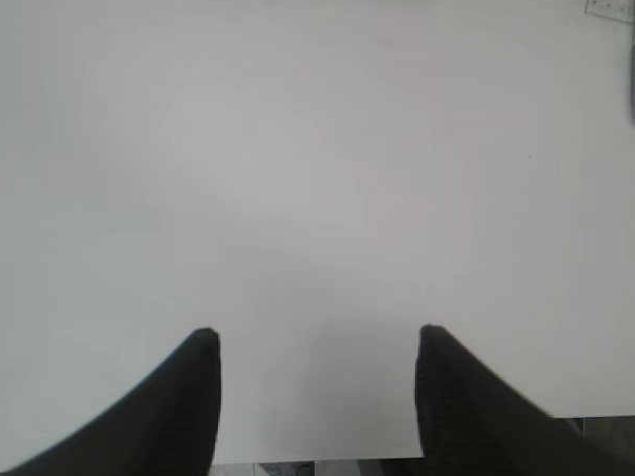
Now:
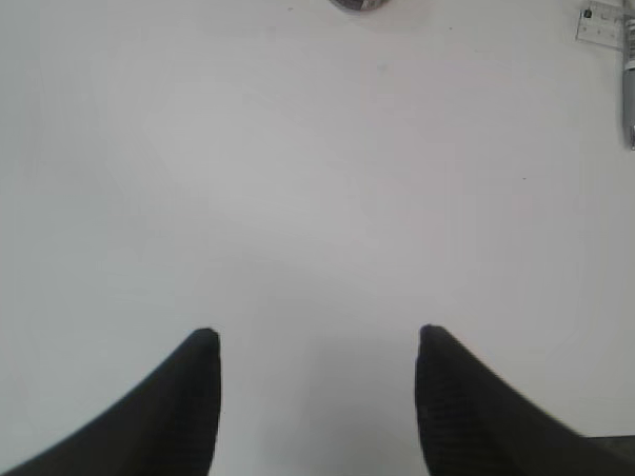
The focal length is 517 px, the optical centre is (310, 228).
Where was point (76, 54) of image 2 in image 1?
[70, 28]
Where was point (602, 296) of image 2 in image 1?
[606, 276]
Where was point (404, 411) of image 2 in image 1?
[405, 391]
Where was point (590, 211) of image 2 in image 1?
[595, 190]
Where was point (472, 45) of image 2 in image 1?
[477, 19]
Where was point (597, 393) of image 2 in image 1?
[599, 373]
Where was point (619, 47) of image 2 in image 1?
[629, 21]
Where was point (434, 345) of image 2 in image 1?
on the gripper
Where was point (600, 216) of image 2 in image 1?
[606, 195]
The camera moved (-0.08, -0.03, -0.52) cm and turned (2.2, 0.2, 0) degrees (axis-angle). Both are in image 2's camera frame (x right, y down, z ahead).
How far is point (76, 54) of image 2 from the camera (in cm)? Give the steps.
Same point in image 1: (70, 28)
Lens distortion: small
With the camera's turn undone = (70, 28) rotated by (-2.2, -0.2, 0) degrees = (71, 50)
Disparity in x = 71 - 76 = -5 px, too small to triangulate
Depth ≈ 35.0 cm
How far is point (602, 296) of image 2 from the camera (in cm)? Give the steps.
Same point in image 1: (606, 276)
Lens distortion: small
With the camera's turn undone = (606, 276) rotated by (-2.2, -0.2, 0) degrees = (605, 296)
Disparity in x = 605 - 602 = 3 px, too small to triangulate
Depth ≈ 36.6 cm
